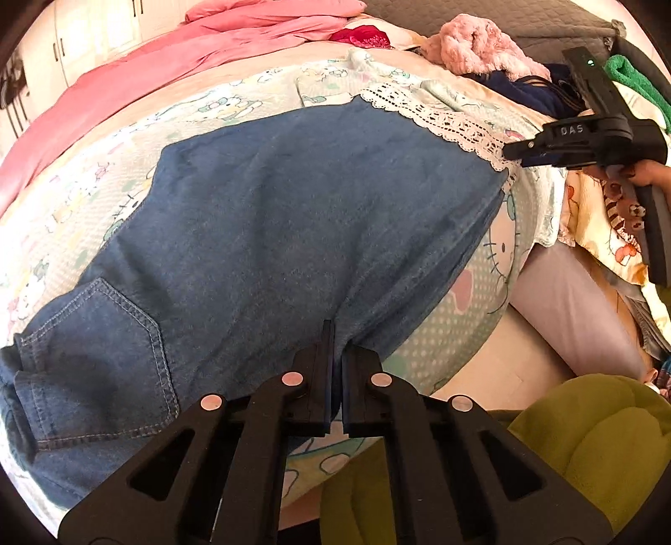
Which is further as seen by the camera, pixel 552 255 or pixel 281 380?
pixel 552 255

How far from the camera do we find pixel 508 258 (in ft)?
0.628

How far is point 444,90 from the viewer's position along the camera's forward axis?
34.8 centimetres

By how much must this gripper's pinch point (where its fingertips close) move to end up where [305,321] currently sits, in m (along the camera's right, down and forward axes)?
(-0.014, -0.008, -0.006)

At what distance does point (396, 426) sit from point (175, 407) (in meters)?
0.105

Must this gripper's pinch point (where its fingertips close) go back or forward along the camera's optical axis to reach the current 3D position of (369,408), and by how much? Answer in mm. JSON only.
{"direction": "back", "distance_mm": 62}

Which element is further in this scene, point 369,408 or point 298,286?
point 298,286

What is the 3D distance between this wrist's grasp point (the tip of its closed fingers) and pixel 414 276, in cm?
5.4

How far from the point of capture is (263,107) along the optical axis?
29.7cm

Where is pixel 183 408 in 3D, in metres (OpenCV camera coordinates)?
(-0.073, 0.068, 0.095)

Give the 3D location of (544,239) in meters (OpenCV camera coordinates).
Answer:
(0.357, -0.047, 0.331)

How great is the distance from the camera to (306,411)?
0.219ft

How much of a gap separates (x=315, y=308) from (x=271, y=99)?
33.4 centimetres

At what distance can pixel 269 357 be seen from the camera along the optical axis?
11.4 centimetres

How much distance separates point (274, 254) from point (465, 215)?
133mm

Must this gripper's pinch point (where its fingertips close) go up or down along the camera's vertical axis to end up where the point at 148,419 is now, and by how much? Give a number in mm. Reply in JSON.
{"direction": "down", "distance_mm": 42}

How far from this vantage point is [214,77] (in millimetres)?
435

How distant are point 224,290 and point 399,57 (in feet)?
2.802

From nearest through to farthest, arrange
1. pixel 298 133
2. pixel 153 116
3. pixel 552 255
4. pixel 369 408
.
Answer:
pixel 369 408, pixel 298 133, pixel 153 116, pixel 552 255

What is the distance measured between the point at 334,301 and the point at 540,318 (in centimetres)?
69.0

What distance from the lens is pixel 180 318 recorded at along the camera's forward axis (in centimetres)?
11.7

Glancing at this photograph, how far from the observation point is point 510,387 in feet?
1.695

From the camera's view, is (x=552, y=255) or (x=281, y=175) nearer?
(x=281, y=175)

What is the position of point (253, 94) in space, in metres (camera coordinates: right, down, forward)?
(-0.131, -0.275, 0.330)

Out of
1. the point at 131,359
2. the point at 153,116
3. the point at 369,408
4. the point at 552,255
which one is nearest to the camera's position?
the point at 369,408

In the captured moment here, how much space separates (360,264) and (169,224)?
0.127 meters

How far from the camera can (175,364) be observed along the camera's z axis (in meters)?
0.105
